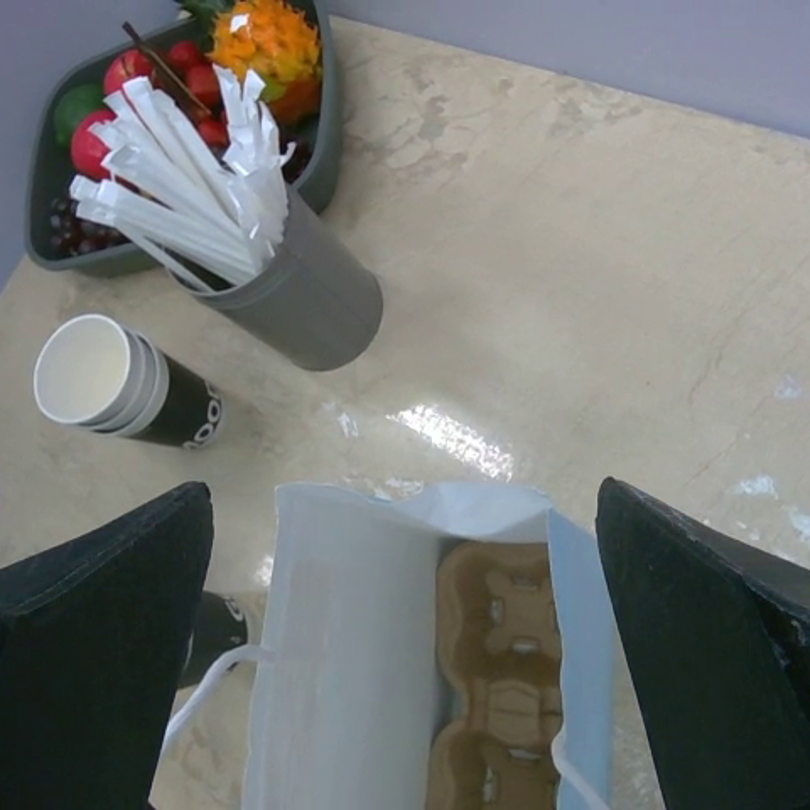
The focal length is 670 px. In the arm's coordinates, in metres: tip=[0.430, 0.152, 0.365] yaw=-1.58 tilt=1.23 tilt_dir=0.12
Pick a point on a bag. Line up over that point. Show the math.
Bag: pixel (351, 696)
Where the gripper would land: (580, 595)
Error right in the image: about -0.093 m
Error up in the image: about -0.056 m
Image right, in the arm's axes = (cos(yaw), sin(yaw)) = (cos(-1.58), sin(-1.58)) = (-0.009, -1.000)
Image up, in the arm's axes = (-sin(yaw), cos(yaw)) = (1.000, -0.009)
Move = error right * image right + error up * image up = -0.093 * (-0.009, -1.000) + (-0.056) * (1.000, -0.009) = (-0.055, 0.094) m
Target = tip + move = (0.430, 0.152) + (-0.055, 0.094) = (0.375, 0.246) m
Length of the move = sqrt((-0.055)^2 + 0.094^2) = 0.109 m
Lined up already (within 0.02 m)? 0.109 >= 0.02, so no
